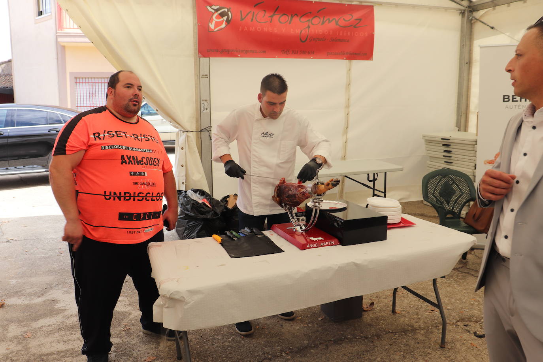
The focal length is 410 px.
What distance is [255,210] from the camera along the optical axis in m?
2.80

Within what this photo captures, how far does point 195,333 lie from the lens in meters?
2.68

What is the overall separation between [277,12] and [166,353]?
12.7 ft

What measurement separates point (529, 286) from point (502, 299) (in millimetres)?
187

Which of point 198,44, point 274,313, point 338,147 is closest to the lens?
point 274,313

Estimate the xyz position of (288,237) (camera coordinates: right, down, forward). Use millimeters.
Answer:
(90, 300, 2186)

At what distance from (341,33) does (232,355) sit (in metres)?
4.09

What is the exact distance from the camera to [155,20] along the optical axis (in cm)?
428

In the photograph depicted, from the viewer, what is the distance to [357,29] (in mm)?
5207

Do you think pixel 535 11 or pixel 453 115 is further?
pixel 453 115

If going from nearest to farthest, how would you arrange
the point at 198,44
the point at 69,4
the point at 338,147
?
the point at 69,4
the point at 198,44
the point at 338,147

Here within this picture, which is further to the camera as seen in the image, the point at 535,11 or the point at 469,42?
the point at 469,42

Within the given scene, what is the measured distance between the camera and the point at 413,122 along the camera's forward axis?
5.92m

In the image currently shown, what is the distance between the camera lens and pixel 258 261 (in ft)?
6.22

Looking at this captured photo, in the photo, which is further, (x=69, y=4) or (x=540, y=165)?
(x=69, y=4)

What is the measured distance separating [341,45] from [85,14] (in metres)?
2.95

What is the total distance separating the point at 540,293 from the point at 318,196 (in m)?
1.10

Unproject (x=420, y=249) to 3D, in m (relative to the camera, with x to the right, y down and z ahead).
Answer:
(0.76, 0.35, 2.08)

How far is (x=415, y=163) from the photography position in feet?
20.0

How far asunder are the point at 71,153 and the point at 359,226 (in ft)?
4.83

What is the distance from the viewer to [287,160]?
2887 mm

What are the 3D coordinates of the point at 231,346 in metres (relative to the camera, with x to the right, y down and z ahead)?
(-0.25, 1.03, 2.54)

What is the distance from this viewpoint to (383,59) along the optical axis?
216 inches
